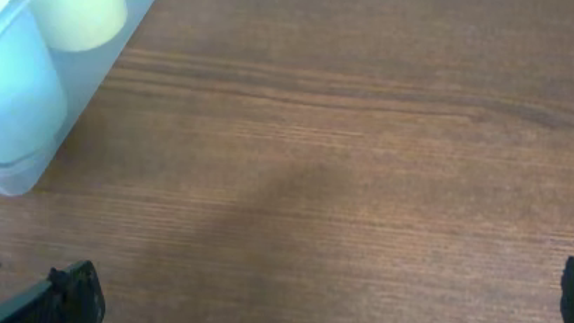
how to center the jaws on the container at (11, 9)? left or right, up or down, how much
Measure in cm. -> It needs 12.7cm left and 3.6cm up.
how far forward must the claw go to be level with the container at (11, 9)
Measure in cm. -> Close to 11.3cm.
